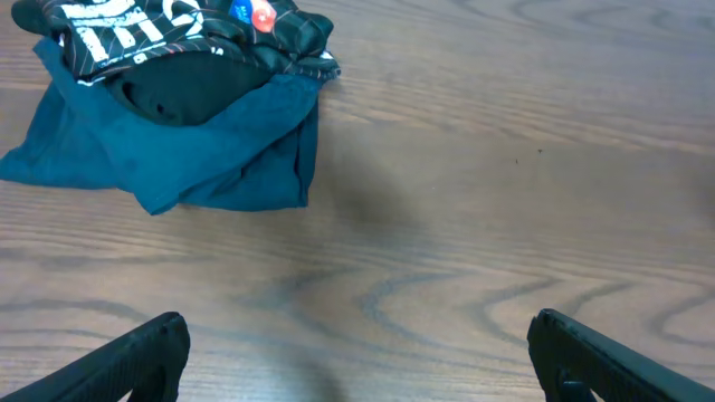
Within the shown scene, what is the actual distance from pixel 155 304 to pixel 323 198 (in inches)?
7.53

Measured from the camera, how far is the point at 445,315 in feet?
1.177

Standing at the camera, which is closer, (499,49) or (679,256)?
(679,256)

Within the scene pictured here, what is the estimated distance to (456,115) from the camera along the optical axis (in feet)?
1.517

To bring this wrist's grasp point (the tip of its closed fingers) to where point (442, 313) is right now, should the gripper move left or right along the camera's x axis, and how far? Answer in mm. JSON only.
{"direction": "right", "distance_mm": 83}

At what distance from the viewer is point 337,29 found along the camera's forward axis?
1.651 ft

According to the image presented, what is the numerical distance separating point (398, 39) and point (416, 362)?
41.3cm

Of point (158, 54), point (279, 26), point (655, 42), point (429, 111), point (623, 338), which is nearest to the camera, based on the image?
point (158, 54)

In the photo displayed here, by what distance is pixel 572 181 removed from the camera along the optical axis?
17.29 inches

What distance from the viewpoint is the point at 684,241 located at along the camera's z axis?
0.420 m

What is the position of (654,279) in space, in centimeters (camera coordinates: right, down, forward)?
(32.5, 8.6, 39.7)

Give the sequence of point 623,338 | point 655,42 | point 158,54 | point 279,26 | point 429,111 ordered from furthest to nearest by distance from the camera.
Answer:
point 655,42 > point 429,111 > point 623,338 > point 279,26 > point 158,54

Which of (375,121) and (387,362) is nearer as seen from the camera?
(387,362)

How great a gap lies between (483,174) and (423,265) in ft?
0.448

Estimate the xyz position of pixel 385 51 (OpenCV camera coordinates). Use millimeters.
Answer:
(35, -205, 495)

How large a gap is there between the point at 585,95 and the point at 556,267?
0.264 m

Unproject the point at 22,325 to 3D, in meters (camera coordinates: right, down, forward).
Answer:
(-0.300, 0.110, 0.320)

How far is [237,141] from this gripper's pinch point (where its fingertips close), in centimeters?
27.3

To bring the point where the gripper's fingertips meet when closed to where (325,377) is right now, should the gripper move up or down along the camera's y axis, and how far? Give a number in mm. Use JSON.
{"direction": "down", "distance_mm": 125}

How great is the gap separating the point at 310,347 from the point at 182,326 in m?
0.261

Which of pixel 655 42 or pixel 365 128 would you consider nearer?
pixel 365 128

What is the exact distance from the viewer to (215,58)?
30.2cm

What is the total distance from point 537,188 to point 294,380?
1.115 ft

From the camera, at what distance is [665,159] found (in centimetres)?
46.8

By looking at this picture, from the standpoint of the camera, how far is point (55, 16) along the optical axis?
0.894ft

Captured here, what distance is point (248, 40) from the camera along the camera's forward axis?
12.29 inches

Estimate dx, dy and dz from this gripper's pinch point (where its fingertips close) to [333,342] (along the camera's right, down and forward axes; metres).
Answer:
(-0.024, 0.098, 0.244)
